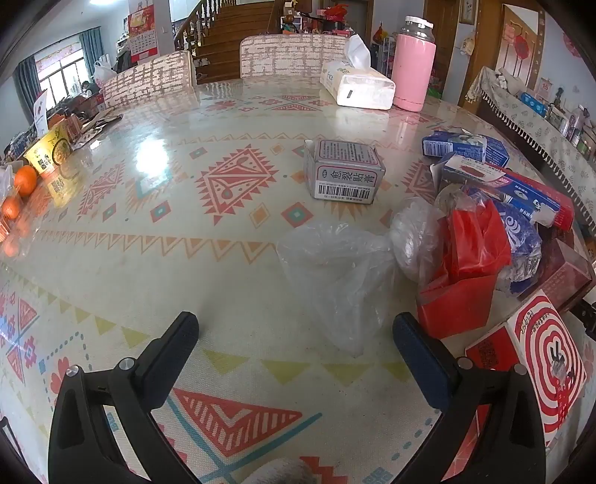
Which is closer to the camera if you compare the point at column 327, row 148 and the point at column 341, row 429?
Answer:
The point at column 341, row 429, by the look of it.
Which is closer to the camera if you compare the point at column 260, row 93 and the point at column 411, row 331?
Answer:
The point at column 411, row 331, by the look of it.
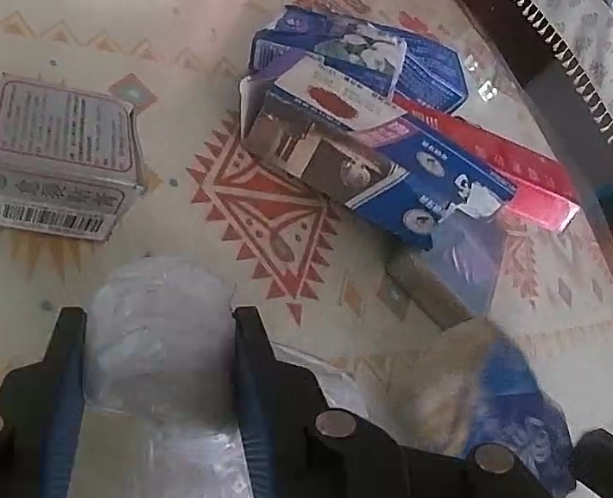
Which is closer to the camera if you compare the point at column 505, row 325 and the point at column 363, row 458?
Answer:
The point at column 363, row 458, by the look of it.
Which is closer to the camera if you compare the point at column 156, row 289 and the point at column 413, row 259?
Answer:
The point at column 156, row 289, by the look of it.
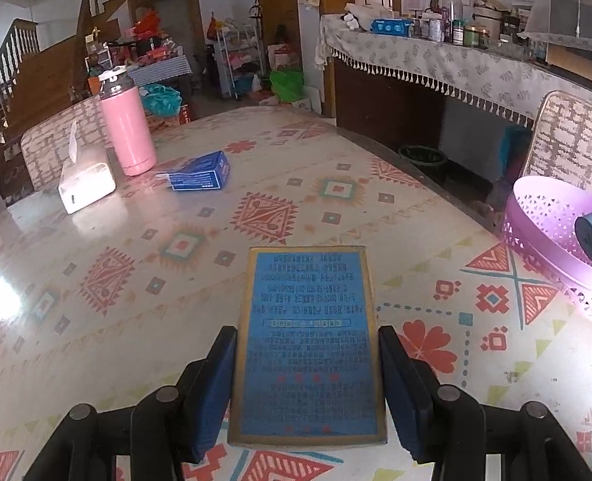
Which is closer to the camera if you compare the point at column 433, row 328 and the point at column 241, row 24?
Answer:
The point at column 433, row 328, by the look of it.
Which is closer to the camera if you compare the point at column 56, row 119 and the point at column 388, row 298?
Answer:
The point at column 388, row 298, by the look of it.
